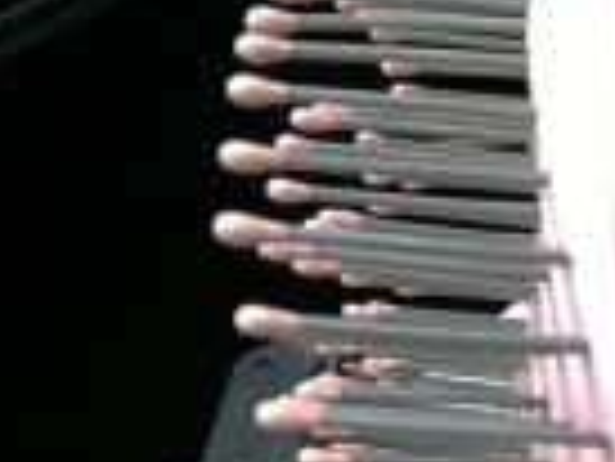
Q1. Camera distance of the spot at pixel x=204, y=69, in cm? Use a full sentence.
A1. From the viewpoint of this photo, the spot at pixel x=204, y=69 is 110.1 centimetres away.

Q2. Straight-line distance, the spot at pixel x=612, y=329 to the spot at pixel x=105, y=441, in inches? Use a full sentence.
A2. A straight line from the spot at pixel x=612, y=329 to the spot at pixel x=105, y=441 would be 42.7 inches long.

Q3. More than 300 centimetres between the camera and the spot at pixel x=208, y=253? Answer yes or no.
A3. no

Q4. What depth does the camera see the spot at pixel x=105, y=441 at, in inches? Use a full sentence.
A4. Measured from the camera, the spot at pixel x=105, y=441 is 43.2 inches away.

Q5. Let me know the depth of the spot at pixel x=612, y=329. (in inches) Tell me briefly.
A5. The spot at pixel x=612, y=329 sits 2.6 inches from the camera.

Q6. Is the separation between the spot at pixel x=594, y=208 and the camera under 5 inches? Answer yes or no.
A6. yes

